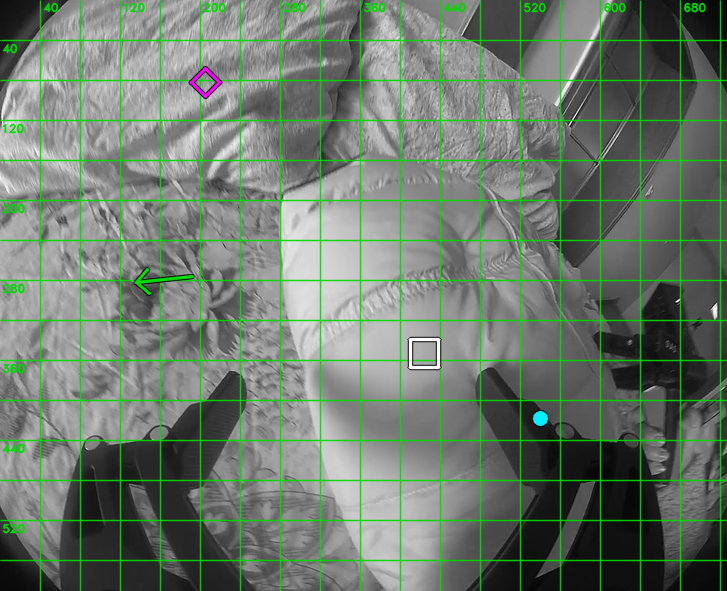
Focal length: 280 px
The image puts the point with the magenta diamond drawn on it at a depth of 21 centimeters.
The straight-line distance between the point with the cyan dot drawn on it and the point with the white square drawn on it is 6 centimeters.
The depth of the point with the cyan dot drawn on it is 7 centimeters.
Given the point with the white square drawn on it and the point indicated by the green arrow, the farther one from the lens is the point indicated by the green arrow.
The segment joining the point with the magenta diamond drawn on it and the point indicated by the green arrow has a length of 24 centimeters.
